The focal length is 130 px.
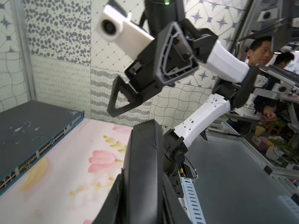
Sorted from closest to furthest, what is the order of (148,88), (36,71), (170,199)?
1. (170,199)
2. (148,88)
3. (36,71)

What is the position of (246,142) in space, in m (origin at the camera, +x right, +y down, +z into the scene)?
(0.612, 0.176, 0.843)

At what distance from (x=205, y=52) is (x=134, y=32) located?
0.579ft

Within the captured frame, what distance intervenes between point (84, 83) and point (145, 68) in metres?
0.600

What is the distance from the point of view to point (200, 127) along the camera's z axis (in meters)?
0.426

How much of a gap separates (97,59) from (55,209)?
590mm

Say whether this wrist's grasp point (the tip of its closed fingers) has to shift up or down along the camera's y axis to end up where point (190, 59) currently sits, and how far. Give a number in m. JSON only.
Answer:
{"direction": "up", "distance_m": 0.113}

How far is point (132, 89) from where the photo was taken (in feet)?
0.801

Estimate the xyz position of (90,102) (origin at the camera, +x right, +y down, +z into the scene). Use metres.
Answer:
(-0.357, -0.056, 0.732)

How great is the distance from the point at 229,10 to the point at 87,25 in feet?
2.127

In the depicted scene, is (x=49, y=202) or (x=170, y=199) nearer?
(x=170, y=199)

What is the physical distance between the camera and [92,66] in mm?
648

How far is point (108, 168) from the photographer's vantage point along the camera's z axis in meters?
0.451

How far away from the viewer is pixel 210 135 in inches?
31.93

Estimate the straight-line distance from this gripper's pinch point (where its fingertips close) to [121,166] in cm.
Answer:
41.4

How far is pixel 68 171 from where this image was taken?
407mm

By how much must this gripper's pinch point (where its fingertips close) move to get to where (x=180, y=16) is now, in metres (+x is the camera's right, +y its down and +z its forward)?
(0.067, -0.228, 0.155)

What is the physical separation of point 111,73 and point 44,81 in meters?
0.399

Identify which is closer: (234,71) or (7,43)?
(234,71)

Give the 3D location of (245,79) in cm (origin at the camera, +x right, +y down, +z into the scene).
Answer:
(29.0, -9.2, 39.9)

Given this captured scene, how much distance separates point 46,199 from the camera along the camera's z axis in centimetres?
32.6

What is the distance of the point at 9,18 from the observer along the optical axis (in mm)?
521

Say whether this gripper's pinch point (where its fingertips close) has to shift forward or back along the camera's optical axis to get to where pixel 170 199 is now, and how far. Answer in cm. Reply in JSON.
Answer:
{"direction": "back", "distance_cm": 3.2}

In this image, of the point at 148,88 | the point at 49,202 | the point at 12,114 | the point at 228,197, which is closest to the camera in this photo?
the point at 148,88

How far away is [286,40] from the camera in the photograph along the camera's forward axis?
480mm

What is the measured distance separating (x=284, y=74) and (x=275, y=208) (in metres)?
0.429

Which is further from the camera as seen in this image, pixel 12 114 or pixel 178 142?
pixel 12 114
